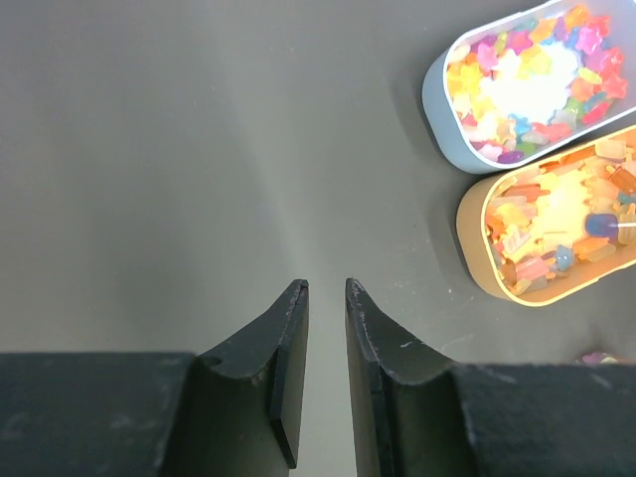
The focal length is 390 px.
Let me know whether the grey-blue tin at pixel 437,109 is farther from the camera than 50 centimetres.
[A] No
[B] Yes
[A] No

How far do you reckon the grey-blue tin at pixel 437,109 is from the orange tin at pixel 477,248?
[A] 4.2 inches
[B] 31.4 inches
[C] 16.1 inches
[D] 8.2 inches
[A] 4.2 inches

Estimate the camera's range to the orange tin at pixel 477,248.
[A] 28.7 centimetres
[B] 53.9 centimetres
[A] 28.7 centimetres

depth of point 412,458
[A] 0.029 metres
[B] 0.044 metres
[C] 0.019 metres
[B] 0.044 metres

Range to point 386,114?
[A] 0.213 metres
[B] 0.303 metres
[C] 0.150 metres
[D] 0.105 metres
[B] 0.303 metres

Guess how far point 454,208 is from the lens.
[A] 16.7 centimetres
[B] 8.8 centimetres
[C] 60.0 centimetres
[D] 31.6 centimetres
[D] 31.6 centimetres

